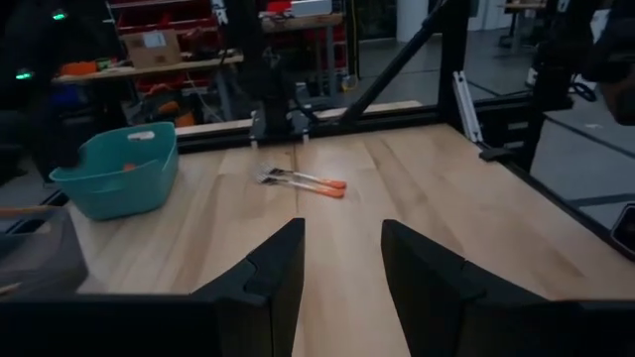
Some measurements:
Pixel (315,305) lies at roughly 0.309 m from the camera.
Depth-wise, of pixel (225,248) and pixel (301,273), the nearer is pixel (301,273).
Pixel (431,154) lies at roughly 0.569 m from the camera.
Given pixel (343,73) and pixel (260,48), the farther one from the lens is pixel (343,73).
The z-distance from the camera to pixel (260,101) is 0.658 m.
The straight-line distance between pixel (260,48) and pixel (343,73) is 3.163 m.
As the crow flies, pixel (225,248) to pixel (301,273) is 0.327 m.
The distance of pixel (431,154) from pixel (315,305) is about 0.370 m.
